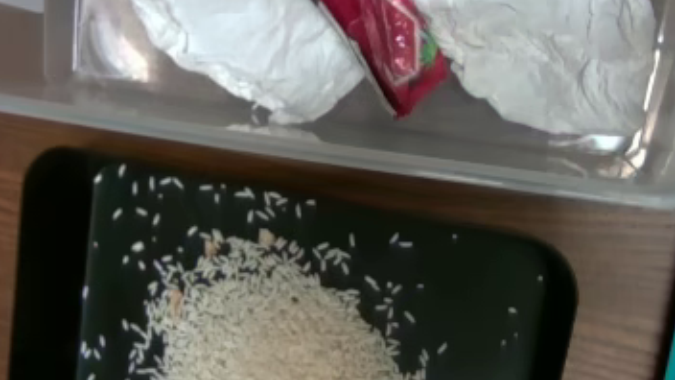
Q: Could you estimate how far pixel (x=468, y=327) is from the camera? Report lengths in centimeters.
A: It's 29.9 cm away.
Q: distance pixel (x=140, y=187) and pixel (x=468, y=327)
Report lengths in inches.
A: Roughly 7.4 in in a straight line.
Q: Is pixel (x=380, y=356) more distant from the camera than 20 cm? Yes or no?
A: Yes
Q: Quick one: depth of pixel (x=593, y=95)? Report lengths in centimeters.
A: 25.4 cm, roughly.
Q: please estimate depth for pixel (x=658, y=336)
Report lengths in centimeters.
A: Looks like 27.6 cm.
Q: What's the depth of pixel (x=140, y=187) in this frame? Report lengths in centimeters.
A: Estimated at 34.7 cm.
